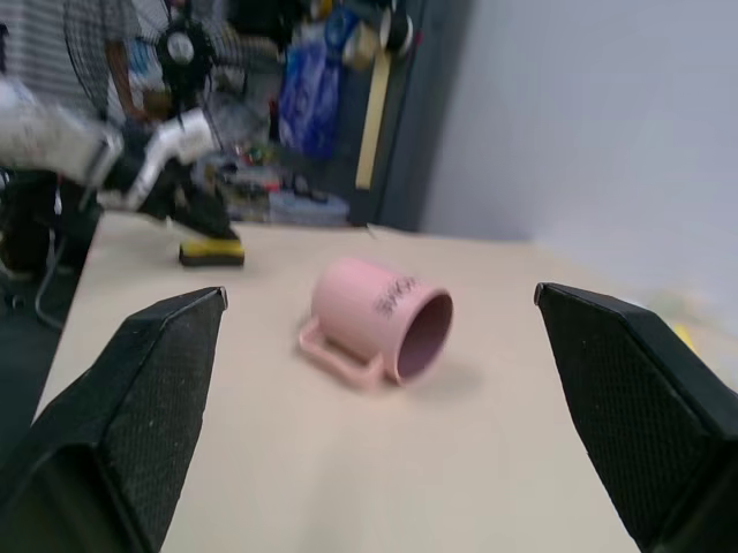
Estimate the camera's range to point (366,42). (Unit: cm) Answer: 102.9 centimetres
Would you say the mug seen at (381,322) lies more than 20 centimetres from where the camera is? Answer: yes
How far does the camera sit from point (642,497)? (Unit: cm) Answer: 6.7 centimetres
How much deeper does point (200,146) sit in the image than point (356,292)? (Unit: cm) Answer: 10.6 centimetres
